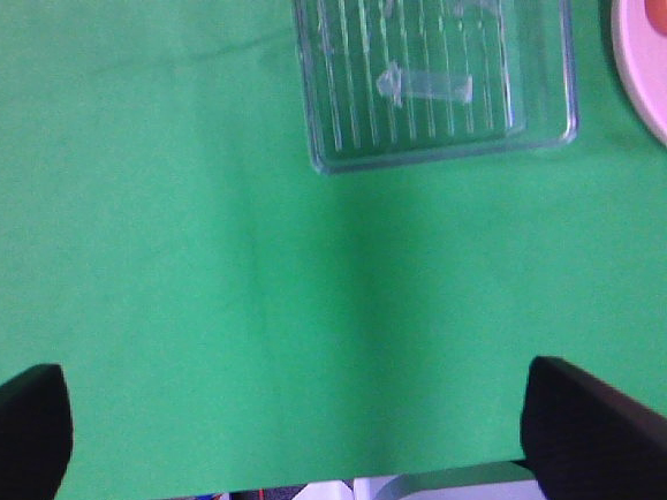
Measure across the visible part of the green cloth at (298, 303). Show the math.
Actual size ≈ 25.8 cm
Edges: (298, 68), (298, 482)
Apparent size = 482 − 68 = 414 px
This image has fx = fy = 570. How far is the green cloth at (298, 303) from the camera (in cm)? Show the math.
Distance from the camera = focal length × actual size / apparent size = 570 × 25.8 / 414 = 35.5 cm
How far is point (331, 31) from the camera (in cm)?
33.1
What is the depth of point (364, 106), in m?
0.336
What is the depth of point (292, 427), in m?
0.363
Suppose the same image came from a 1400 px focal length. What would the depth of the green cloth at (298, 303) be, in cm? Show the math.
Distance from the camera = focal length × actual size / apparent size = 1400 × 25.8 / 414 = 87.2 cm
